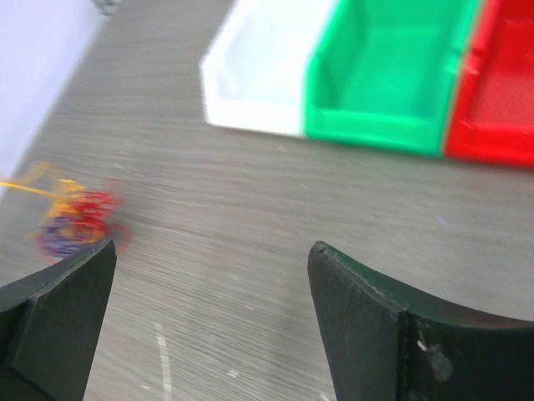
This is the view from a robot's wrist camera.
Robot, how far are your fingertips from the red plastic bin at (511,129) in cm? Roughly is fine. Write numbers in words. Twenty-five centimetres
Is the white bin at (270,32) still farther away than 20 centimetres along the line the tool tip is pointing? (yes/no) Yes
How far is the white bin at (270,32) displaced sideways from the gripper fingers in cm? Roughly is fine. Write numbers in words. Right seven centimetres
